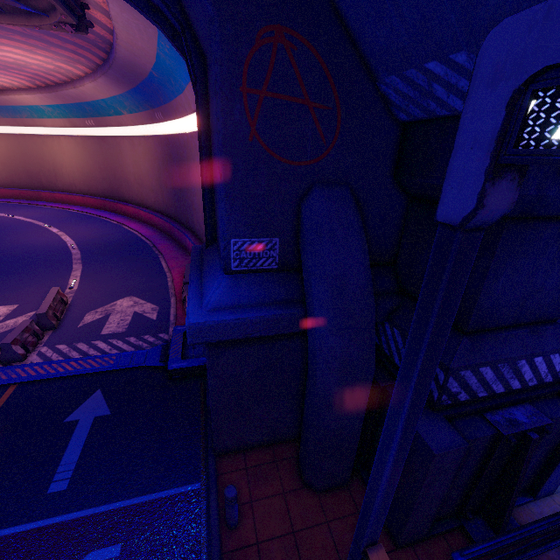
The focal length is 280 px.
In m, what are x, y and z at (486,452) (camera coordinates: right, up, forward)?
(3.59, -3.00, 4.86)

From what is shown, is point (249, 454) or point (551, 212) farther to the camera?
point (249, 454)

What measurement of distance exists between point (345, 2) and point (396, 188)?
116 inches

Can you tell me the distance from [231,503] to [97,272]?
51.9ft

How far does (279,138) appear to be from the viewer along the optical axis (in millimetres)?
4586

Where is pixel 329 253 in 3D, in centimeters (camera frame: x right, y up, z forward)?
(84, 45, 476)

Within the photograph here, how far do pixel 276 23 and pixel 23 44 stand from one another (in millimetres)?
22064

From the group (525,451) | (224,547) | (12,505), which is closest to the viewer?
(525,451)

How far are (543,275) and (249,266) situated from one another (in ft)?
15.9

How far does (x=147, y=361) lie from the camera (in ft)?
31.8

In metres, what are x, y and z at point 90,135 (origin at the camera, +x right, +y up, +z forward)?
(-20.24, 15.48, 29.92)

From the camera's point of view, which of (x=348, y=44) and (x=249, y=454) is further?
(x=249, y=454)

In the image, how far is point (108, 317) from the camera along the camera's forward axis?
12273 millimetres

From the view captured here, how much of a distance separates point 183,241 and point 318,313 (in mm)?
17797

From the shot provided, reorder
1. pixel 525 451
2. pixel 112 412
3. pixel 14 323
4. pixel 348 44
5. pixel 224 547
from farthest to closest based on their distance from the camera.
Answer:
pixel 14 323, pixel 112 412, pixel 224 547, pixel 525 451, pixel 348 44

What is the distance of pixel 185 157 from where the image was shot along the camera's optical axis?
18047 millimetres

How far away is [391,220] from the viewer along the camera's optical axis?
5.75 meters

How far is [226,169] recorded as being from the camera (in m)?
4.57

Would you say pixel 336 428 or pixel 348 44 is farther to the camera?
pixel 336 428

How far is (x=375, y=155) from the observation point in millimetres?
5105

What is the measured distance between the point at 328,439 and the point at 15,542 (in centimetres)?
616

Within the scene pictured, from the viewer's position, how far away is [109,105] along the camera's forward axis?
24.0 meters

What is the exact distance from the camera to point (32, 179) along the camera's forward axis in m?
35.2
